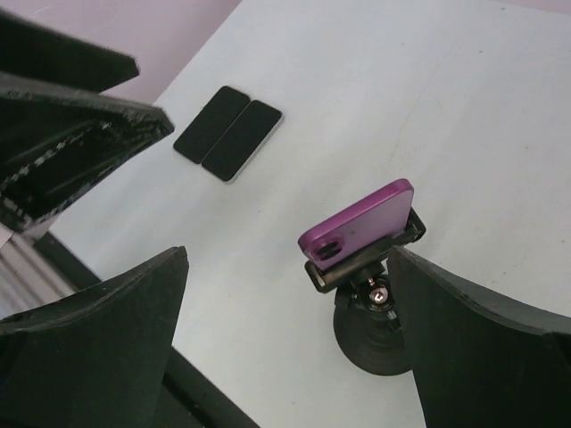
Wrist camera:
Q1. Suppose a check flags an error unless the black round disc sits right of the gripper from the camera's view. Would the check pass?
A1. Yes

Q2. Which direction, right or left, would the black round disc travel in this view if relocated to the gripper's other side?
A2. Left

